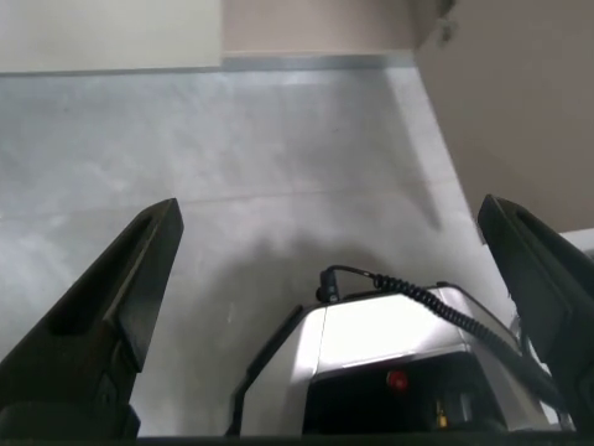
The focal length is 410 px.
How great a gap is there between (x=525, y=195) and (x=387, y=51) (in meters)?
0.356

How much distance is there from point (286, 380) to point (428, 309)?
222 mm

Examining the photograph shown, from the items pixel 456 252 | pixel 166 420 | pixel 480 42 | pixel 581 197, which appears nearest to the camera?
pixel 581 197

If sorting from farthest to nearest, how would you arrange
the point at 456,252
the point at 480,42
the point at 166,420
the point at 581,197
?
1. the point at 456,252
2. the point at 166,420
3. the point at 480,42
4. the point at 581,197

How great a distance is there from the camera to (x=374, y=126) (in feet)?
2.850

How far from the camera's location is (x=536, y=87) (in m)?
0.536

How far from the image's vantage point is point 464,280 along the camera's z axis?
2.815 feet

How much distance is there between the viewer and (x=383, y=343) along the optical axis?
1.805ft

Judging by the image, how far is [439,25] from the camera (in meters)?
0.686

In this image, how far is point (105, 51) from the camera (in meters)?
0.624

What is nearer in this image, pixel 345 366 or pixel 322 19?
pixel 345 366

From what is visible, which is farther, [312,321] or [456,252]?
[456,252]

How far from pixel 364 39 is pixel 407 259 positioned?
439mm

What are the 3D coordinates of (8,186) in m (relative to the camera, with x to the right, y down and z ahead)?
(-0.510, -0.064, 0.712)

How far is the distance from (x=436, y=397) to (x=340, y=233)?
36.1 centimetres

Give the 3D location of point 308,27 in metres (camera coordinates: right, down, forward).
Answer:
(0.021, -0.345, 0.715)

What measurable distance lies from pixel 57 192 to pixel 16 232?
0.095 metres

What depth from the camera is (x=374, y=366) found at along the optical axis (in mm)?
545

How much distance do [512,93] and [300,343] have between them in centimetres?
46.7

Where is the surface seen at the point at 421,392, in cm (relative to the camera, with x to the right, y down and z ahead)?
(17.4, 23.7, 55.5)

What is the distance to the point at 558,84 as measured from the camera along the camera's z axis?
50.4 cm

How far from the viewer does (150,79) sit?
0.788 m

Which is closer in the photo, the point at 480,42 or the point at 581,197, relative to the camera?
the point at 581,197
